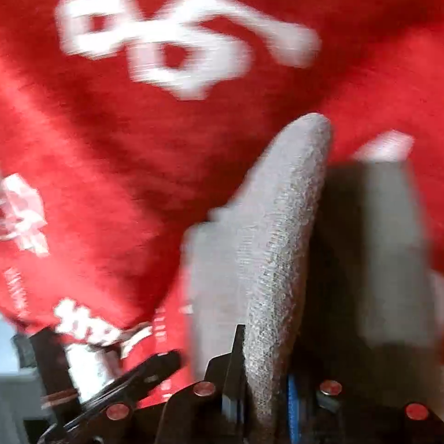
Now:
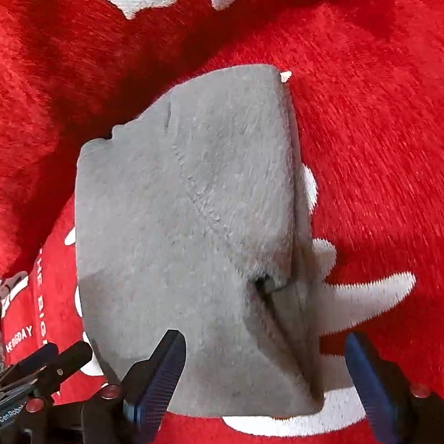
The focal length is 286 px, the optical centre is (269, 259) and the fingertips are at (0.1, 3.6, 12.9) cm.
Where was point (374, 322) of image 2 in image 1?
out of view
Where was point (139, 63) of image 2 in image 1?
[224, 145]
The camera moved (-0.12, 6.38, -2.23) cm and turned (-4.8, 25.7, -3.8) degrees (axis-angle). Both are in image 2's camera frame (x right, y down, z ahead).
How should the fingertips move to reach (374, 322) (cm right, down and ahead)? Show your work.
In image 1: out of view, so can't triangulate
Depth ≈ 16.8 cm
Right of the camera ≈ 6.6 cm
Down from the camera ≈ 4.0 cm
From the fingertips = (right, down, depth) - fingertips = (6.6, 4.0, 16.8) - (0.1, 3.6, 12.9) = (6.5, 0.4, 3.9) cm
Between the fingers? no
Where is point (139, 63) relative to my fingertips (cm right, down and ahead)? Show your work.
In image 1: (224, 145)
Lens distortion: too large to triangulate
Depth ≈ 19.9 cm
Right of the camera ≈ -12.1 cm
Down from the camera ≈ -18.2 cm
From the fingertips = (right, down, depth) - fingertips = (-12.1, -18.2, 19.9) - (0.1, 3.6, 12.9) = (-12.2, -21.8, 7.0) cm
Between the fingers? no
